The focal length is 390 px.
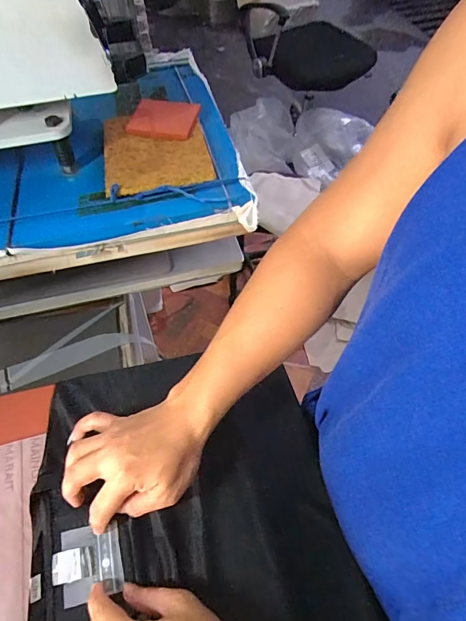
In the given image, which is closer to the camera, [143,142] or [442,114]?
[442,114]

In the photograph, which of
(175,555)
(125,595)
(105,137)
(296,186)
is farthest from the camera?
(296,186)

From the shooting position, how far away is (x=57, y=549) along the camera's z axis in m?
0.357

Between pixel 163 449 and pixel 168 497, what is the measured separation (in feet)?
0.139

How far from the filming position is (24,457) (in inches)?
16.38

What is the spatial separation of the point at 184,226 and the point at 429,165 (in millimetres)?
300

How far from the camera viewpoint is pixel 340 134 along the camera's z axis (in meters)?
2.128

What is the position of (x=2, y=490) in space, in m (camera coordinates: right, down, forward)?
(-0.246, 0.192, 0.397)

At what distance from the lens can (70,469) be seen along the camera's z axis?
1.172 ft

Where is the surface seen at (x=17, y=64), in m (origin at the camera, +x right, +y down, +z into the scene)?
(-0.225, -0.256, 0.399)

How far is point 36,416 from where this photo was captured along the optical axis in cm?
43.7

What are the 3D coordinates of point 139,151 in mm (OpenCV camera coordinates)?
(-129, -216, 532)

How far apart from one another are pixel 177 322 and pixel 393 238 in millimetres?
1439

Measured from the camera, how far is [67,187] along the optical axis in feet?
1.713

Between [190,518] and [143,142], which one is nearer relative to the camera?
[190,518]

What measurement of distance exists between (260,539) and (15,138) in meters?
0.523

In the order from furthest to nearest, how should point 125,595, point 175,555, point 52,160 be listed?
point 52,160, point 175,555, point 125,595

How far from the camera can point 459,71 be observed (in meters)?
0.214

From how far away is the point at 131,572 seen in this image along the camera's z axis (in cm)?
35.7

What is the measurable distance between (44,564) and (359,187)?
426 millimetres

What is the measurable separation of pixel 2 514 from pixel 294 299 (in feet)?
1.203

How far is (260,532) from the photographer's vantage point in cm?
39.8

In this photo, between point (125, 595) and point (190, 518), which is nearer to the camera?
point (125, 595)
